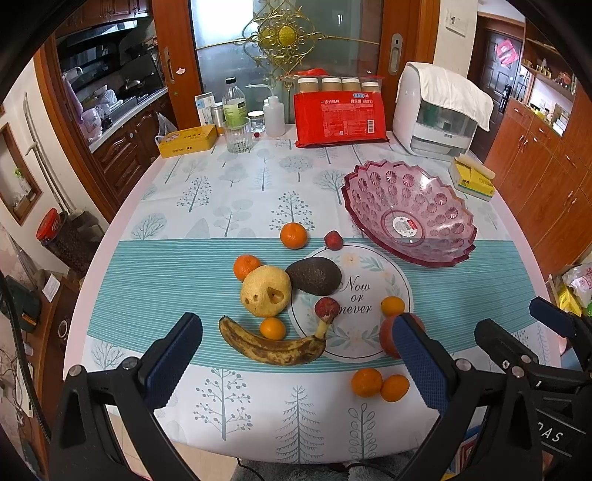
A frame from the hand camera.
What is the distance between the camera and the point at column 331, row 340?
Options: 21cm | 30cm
30cm

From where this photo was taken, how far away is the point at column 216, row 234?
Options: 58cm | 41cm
41cm

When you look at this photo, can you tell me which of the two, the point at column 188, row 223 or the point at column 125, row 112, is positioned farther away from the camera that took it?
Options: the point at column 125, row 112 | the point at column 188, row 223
the point at column 125, row 112

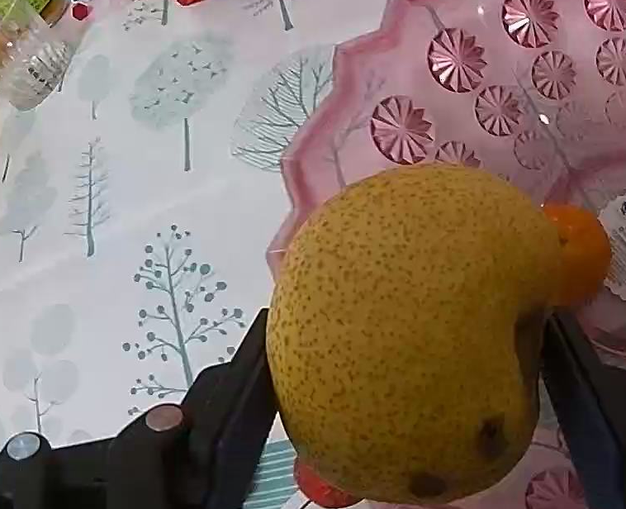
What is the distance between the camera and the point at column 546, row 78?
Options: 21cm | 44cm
21cm

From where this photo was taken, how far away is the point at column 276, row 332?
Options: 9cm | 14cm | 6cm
9cm

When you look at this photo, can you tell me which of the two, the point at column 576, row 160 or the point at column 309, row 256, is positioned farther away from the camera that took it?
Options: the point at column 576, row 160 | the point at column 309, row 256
the point at column 576, row 160

